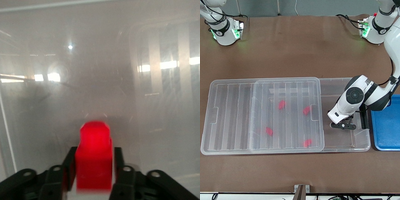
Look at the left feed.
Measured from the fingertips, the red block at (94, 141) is 39mm away.
